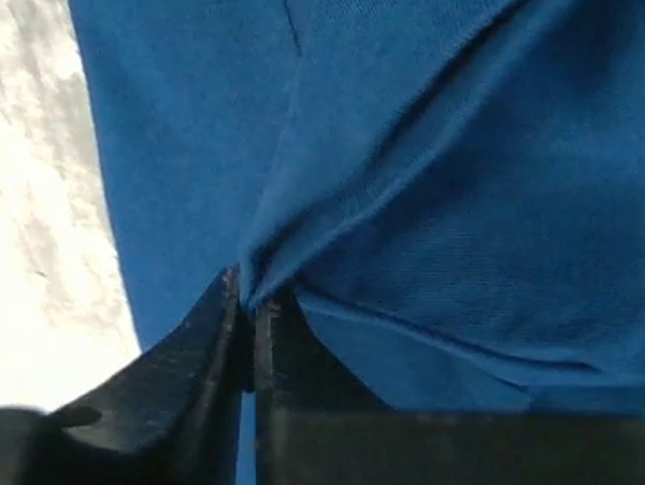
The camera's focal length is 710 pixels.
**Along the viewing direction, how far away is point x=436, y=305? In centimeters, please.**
14.4cm

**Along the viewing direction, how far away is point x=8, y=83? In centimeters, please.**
18.1cm

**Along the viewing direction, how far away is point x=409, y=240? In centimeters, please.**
14.4cm

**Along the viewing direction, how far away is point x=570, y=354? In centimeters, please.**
13.5cm

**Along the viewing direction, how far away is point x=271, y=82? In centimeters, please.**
15.2cm

